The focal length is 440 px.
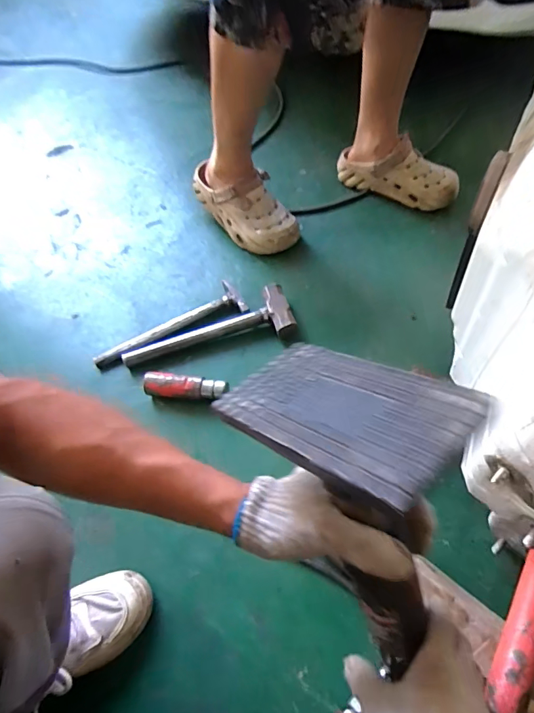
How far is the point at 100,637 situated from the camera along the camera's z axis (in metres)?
0.528

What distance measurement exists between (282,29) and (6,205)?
89.6 centimetres

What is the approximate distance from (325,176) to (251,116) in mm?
306

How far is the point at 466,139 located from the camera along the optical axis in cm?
114.6

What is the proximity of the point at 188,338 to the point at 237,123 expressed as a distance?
424 millimetres

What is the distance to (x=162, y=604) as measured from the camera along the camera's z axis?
58.6 centimetres

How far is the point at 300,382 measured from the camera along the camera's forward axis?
11.69 inches

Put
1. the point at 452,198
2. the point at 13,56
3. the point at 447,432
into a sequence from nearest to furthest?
the point at 447,432 < the point at 452,198 < the point at 13,56

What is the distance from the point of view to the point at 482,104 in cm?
113.3

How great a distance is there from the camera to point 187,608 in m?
0.577

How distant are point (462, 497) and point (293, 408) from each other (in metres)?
0.469

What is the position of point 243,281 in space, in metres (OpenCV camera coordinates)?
(-0.047, -0.155, 0.944)

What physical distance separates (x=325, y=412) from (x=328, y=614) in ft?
1.406

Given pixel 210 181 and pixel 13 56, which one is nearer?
pixel 210 181

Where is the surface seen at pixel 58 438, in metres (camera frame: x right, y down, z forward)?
(-0.160, 0.065, 0.344)

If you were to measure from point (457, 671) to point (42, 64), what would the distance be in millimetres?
2239

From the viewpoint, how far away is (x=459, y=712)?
0.303m

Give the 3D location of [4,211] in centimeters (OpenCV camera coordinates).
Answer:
(-67.6, -36.9, 121.5)

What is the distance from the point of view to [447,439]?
0.695 ft

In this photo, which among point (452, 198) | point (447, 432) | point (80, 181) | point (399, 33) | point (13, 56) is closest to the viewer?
point (447, 432)

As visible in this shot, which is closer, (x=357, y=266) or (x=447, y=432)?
(x=447, y=432)

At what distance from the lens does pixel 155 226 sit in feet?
3.498

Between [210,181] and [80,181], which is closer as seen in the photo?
[210,181]
